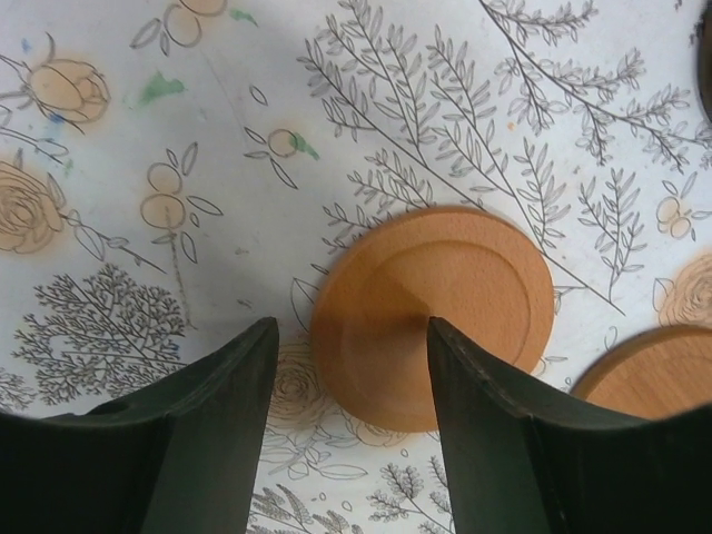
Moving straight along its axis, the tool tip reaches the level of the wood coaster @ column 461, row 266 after 0.7in.
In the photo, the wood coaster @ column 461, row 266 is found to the right of the gripper.
